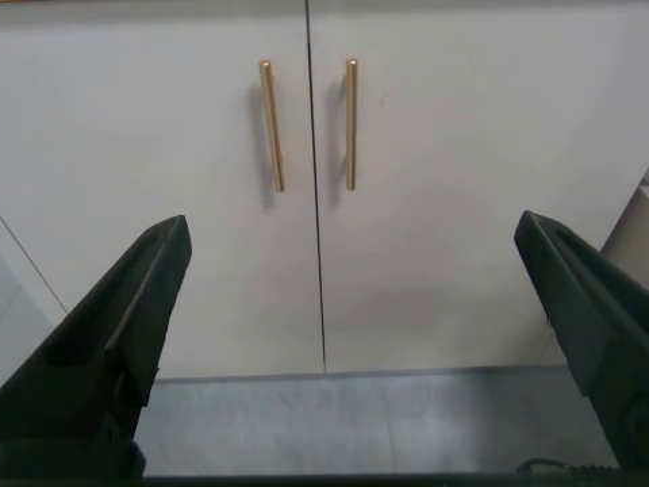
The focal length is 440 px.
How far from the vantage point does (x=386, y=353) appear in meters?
0.838

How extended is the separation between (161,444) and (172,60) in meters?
0.753

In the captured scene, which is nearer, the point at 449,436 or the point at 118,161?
the point at 118,161

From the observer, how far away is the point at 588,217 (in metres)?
0.615

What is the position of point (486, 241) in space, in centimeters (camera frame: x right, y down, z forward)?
(23.2, -0.3, 64.0)

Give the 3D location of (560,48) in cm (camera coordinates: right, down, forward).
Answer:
(23.7, -19.6, 44.6)

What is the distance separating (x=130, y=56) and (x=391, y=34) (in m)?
0.254

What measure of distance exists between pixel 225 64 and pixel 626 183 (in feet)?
1.705

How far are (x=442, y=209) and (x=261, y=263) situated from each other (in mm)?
265

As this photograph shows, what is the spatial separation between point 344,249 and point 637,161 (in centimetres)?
38.8

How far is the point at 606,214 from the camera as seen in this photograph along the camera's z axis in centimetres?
61.3

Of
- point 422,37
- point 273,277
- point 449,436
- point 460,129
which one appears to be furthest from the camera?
point 449,436

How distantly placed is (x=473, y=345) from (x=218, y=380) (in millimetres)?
547

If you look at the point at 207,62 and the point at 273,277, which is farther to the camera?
the point at 273,277

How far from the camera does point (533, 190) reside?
0.577m

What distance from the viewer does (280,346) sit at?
0.807 m

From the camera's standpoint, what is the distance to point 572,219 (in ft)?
2.019

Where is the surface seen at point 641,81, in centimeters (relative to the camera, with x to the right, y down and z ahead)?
(34.1, -17.4, 47.7)

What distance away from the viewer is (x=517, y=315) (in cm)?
77.1

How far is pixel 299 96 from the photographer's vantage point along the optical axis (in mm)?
471

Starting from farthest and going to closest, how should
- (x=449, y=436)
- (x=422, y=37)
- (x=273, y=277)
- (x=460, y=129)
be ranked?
(x=449, y=436), (x=273, y=277), (x=460, y=129), (x=422, y=37)

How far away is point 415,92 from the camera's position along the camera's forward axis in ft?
1.555

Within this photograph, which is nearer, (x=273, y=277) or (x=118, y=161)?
(x=118, y=161)
